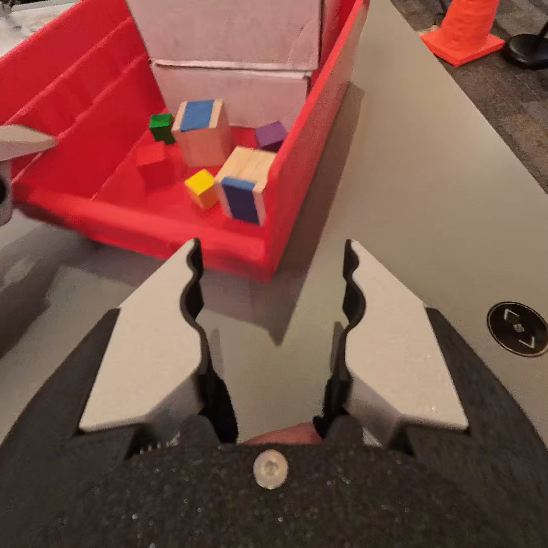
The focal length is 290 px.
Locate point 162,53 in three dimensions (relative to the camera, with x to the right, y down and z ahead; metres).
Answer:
(-0.098, -0.194, 0.251)

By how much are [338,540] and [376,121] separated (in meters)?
0.32

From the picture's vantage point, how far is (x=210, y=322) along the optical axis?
0.650ft

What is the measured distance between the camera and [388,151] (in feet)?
0.86

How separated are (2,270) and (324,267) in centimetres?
25.7

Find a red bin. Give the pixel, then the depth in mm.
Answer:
(73, 81), 228 mm

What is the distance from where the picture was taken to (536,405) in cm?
15.9

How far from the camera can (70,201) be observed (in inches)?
7.46

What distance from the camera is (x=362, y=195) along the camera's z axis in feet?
0.79

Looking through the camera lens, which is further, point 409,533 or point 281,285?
point 281,285

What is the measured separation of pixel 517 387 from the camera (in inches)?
6.45

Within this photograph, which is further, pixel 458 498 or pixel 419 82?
pixel 419 82

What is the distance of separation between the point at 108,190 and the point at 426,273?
10.93 inches

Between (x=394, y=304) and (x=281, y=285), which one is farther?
(x=281, y=285)

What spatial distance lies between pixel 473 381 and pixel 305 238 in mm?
167

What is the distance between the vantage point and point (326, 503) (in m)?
0.05

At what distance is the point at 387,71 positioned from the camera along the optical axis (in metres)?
0.32

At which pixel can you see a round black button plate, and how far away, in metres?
(519,329), 0.179 metres

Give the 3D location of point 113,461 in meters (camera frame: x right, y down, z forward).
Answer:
(-0.030, 0.035, 0.055)
